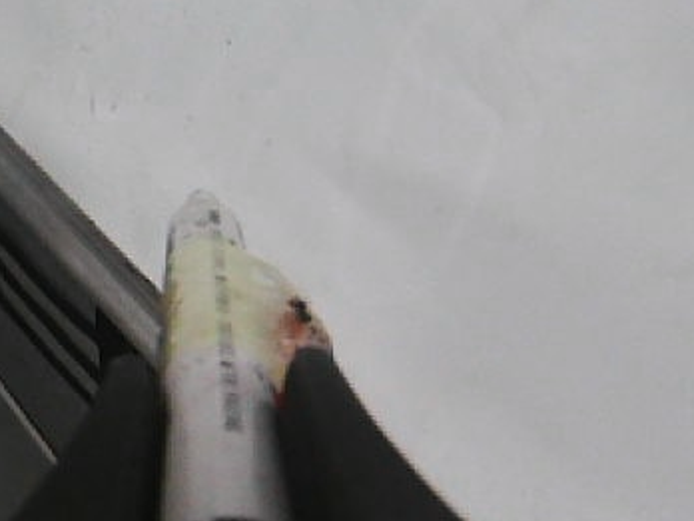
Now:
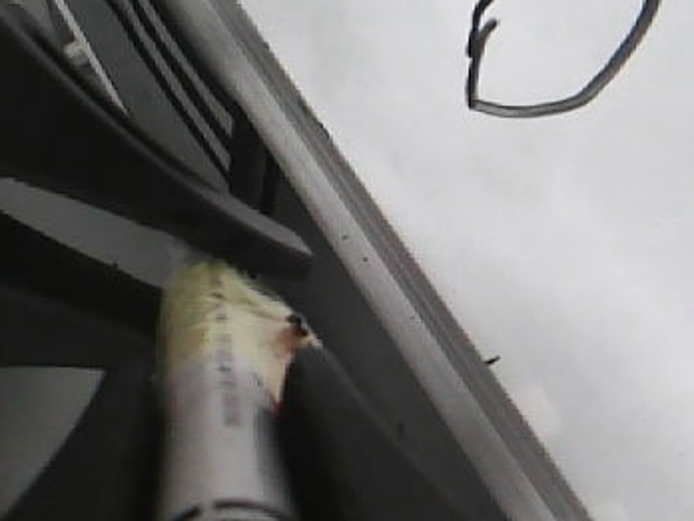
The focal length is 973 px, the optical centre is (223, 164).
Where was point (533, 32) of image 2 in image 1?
[295, 147]
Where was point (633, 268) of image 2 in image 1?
[410, 322]
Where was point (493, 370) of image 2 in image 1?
hidden
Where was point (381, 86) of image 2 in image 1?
hidden
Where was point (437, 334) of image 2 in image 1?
hidden
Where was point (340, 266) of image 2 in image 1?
hidden
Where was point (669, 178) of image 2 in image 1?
[417, 235]
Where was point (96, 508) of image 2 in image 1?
on the gripper
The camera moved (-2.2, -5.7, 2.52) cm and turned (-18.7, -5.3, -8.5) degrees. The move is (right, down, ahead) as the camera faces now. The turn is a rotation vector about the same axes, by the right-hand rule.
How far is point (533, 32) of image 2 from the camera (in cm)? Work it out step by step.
In image 1: (295, 147)
Lens distortion: small
Corrected for the turn = (295, 147) rotated by (18.7, 5.3, 8.5) degrees = (421, -166)
Parallax in y = -166 - 32 = -198 px
Pixels from centre = -166 - 164 = -330 px
Depth = (focal length * move down - pixels from centre * move ahead) / parallax = (973 * (-5.7) - (-330) * 2.52) / (-198) = (-5546.1 - (-831.6)) / (-198) = -4714.5 / (-198) = 23.8 cm
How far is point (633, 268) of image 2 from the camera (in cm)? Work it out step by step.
In image 1: (410, 322)
Lens distortion: small
Corrected for the turn = (410, 322) rotated by (18.7, 5.3, 8.5) degrees = (503, 36)
Parallax in y = 36 - 268 = -232 px
Pixels from centre = 36 - 164 = -128 px
Depth = (focal length * move down - pixels from centre * move ahead) / parallax = (973 * (-5.7) - (-128) * 2.52) / (-232) = (-5546.1 - (-322.56)) / (-232) = -5223.54 / (-232) = 22.5 cm
